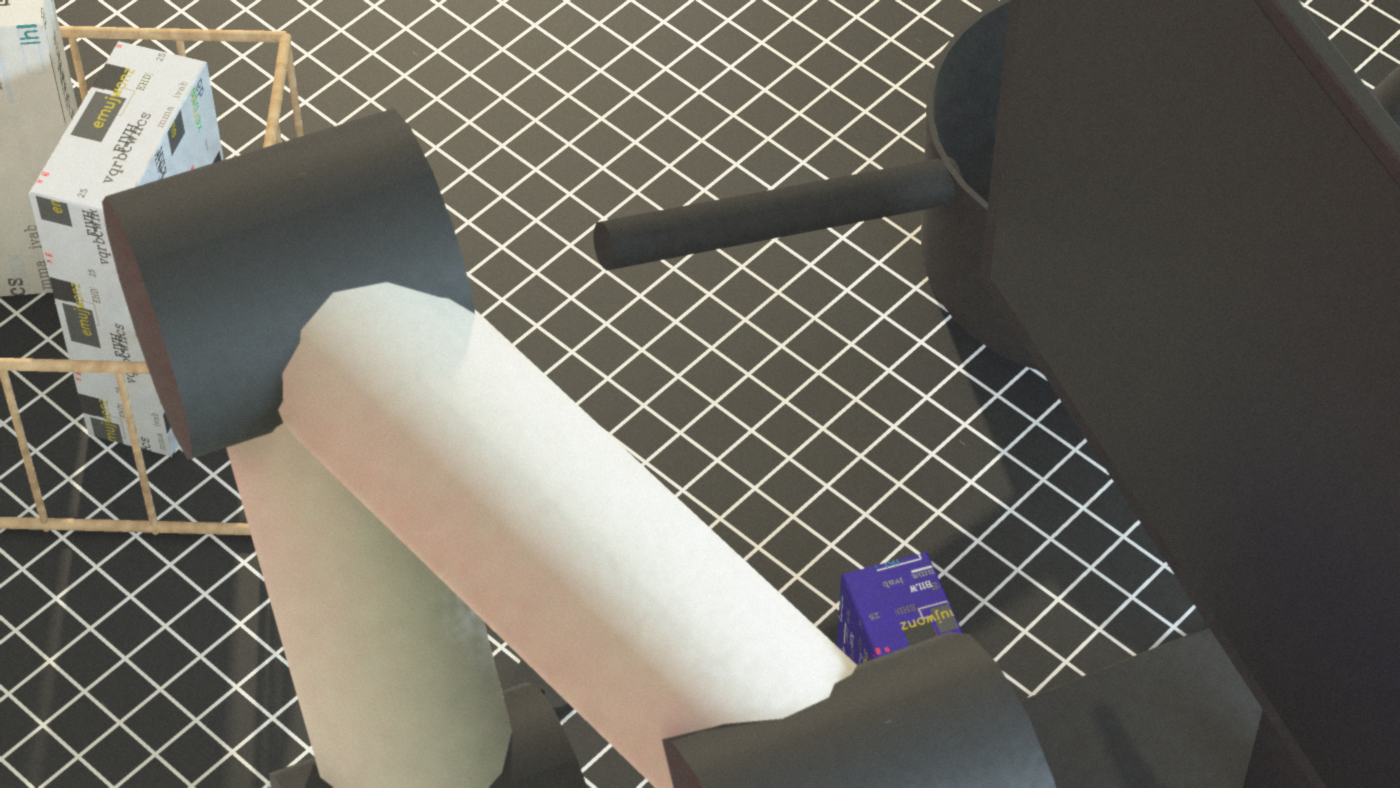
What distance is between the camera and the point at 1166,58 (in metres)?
1.15

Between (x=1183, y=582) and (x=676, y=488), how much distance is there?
262 mm

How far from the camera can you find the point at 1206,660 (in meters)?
1.39

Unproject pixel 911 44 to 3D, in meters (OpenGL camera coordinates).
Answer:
(0.107, 0.176, -1.630)

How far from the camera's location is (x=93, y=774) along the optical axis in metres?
1.37

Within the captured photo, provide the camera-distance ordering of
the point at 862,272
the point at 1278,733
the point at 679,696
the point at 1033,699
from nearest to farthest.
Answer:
the point at 679,696, the point at 1278,733, the point at 1033,699, the point at 862,272

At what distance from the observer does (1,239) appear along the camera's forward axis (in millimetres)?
1496

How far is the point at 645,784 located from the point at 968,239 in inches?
11.57

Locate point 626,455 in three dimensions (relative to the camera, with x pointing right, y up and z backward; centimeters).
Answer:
(-2.4, -2.0, -104.7)

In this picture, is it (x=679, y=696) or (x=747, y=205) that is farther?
(x=747, y=205)

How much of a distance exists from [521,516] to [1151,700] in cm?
44.9

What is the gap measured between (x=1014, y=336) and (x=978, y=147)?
0.13 metres

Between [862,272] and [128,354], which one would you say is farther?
[862,272]

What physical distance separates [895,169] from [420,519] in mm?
470

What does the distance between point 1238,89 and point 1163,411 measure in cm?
19.1

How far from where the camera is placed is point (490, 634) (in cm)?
141.2

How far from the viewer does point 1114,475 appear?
4.370ft

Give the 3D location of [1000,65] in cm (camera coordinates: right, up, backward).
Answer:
(14.4, 15.7, -154.7)

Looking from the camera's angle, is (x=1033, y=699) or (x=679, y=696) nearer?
(x=679, y=696)

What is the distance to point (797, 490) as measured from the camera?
1459 millimetres

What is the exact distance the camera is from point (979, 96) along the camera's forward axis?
5.094 feet

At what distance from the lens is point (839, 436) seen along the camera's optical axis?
4.849ft

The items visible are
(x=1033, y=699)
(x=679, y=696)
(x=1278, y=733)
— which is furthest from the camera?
(x=1033, y=699)
